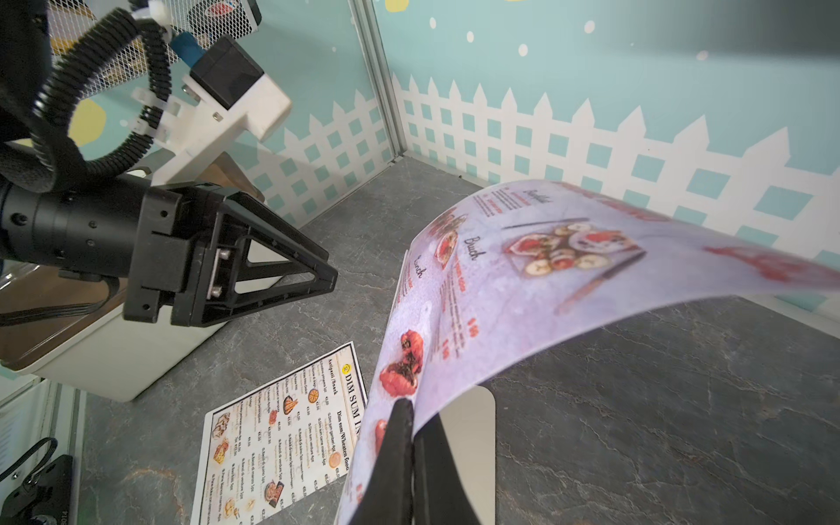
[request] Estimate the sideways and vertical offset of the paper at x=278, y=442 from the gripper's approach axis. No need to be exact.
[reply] 6 in left, 10 in down
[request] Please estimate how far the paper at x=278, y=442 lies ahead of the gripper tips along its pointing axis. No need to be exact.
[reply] Approx. 6 in
